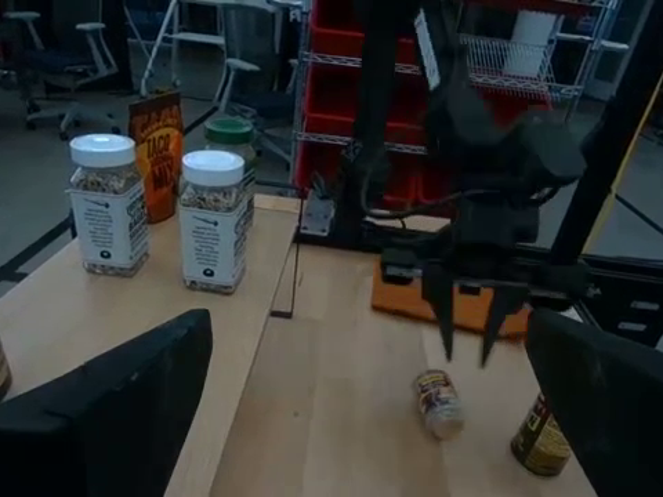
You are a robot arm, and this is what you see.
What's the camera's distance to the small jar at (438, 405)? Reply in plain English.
I'd estimate 43.8 centimetres.
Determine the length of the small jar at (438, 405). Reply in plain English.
Best guess, 6.8 centimetres.
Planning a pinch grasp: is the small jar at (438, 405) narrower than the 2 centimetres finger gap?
no
